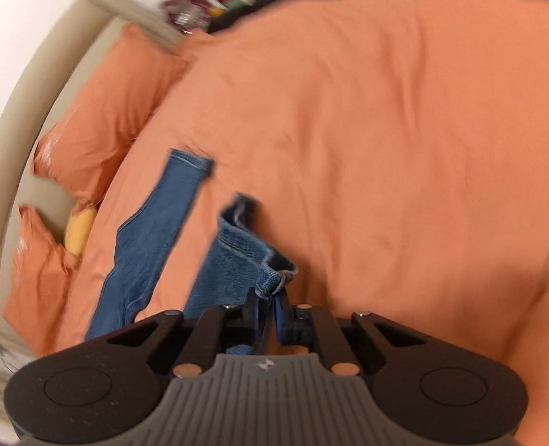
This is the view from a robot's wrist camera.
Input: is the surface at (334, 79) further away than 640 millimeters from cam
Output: Nope.
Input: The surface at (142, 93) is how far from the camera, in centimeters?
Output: Approx. 74 centimeters.
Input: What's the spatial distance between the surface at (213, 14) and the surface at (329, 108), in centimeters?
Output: Approx. 112 centimeters.
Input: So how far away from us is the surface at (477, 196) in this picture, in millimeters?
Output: Approx. 147 millimeters.
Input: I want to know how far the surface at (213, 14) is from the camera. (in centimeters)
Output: Approx. 93 centimeters.
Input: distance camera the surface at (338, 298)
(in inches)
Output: Approx. 7 inches.
